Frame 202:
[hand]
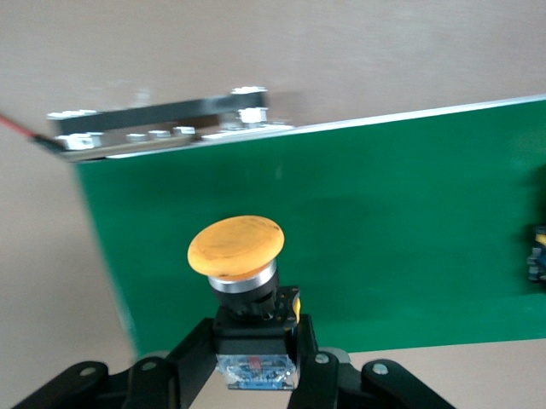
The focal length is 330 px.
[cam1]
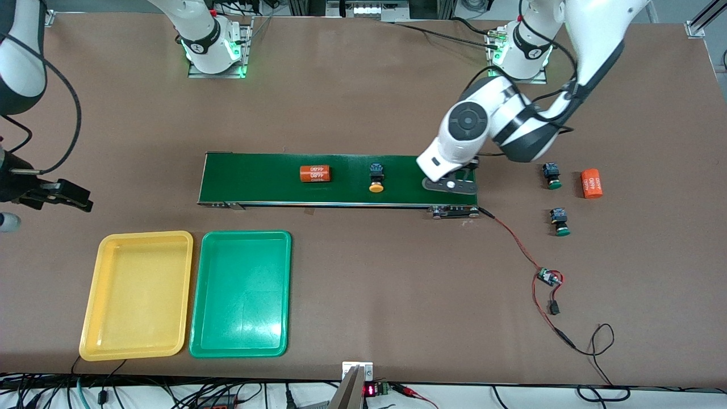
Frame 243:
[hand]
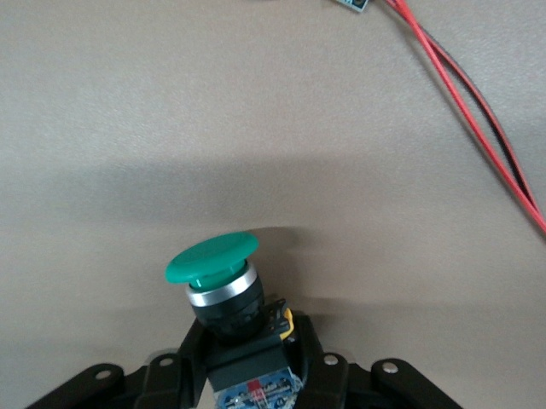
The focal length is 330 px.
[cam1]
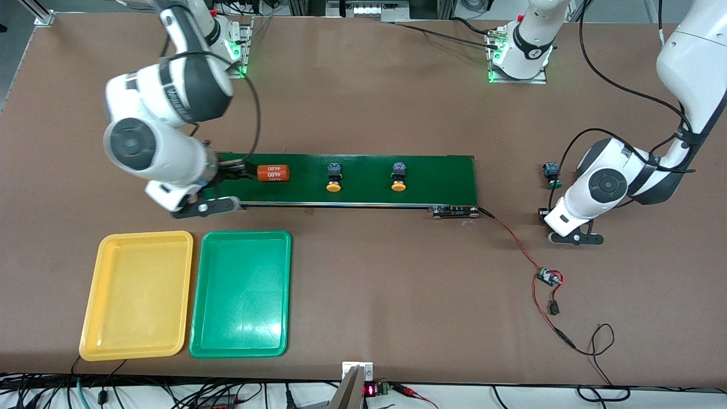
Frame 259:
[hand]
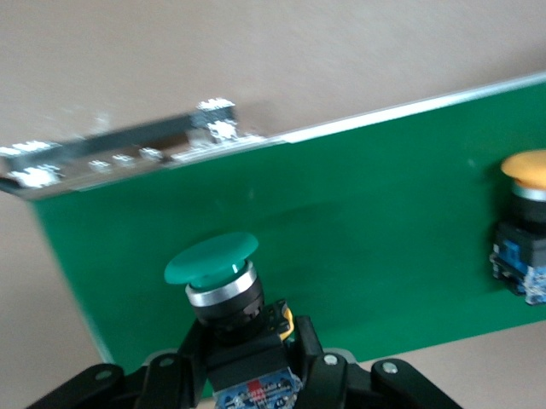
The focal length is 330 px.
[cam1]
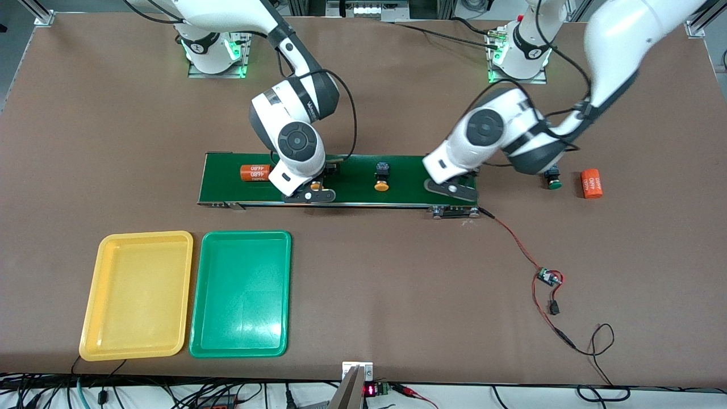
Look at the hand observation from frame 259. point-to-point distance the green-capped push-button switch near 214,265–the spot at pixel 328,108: 156 millimeters
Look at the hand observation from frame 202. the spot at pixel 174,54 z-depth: 235 millimeters
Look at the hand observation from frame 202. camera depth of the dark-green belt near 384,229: 192 millimeters
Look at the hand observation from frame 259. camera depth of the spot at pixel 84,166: 180 millimeters
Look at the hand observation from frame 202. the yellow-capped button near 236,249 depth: 127 millimeters
